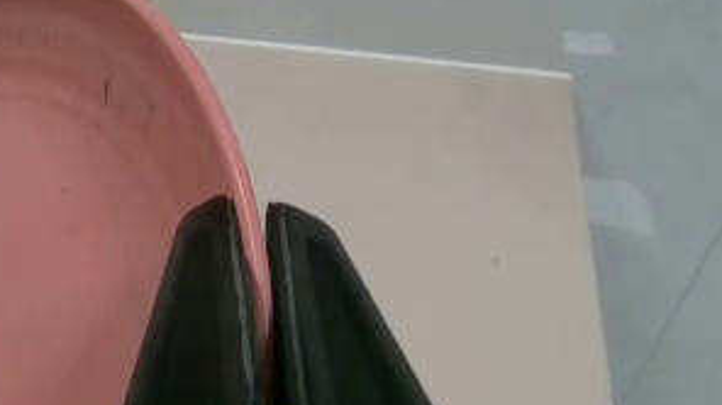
does the point at <242, 267> exceed 5.9 inches in distance from the camera Answer: nope
If I'm looking through this camera, how far away is the point at <484, 15> in inches? Answer: 25.2 inches
Compare the depth of the point at <196, 367> and the point at <650, 320>. Which is farther? Answer: the point at <650, 320>
Depth estimate for the point at <454, 115>, please. Give it in inches. Answer: 24.8 inches
What's the 3D distance the point at <196, 367> to the point at <242, 267> in inches? Answer: 0.8 inches
Is the point at <132, 257> at less than 2.5 inches from the camera? Answer: nope
